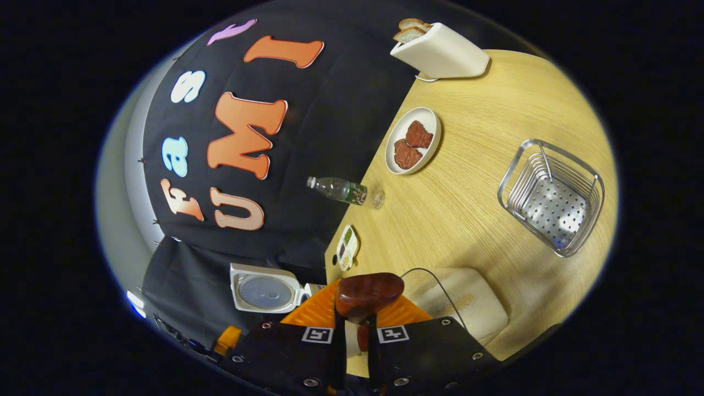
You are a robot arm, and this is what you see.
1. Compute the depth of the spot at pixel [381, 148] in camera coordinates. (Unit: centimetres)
About 62.0 centimetres.
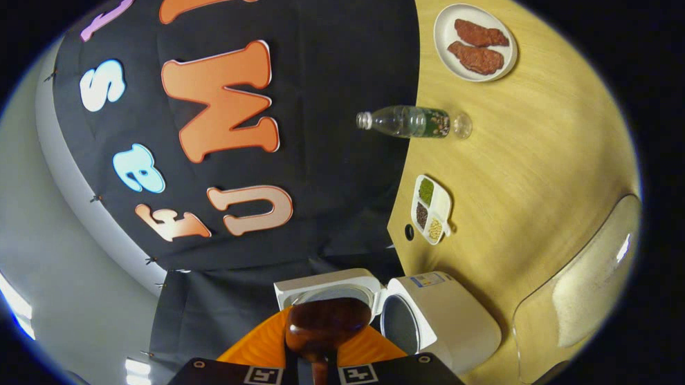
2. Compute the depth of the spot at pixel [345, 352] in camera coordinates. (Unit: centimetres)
About 7.8 centimetres.
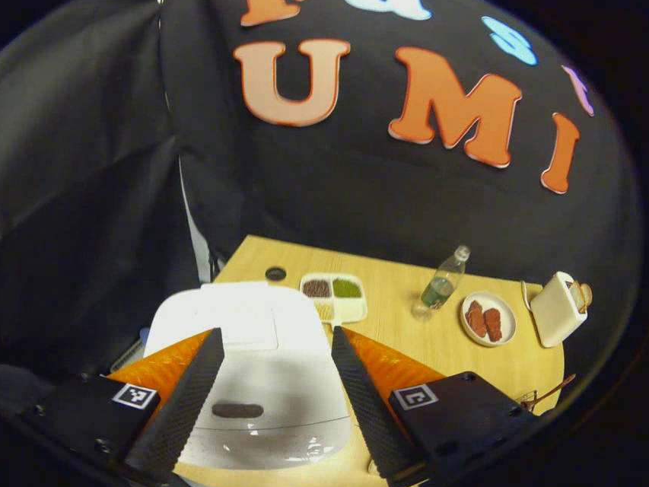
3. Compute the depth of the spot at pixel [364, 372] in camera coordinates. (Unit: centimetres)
About 9.9 centimetres.
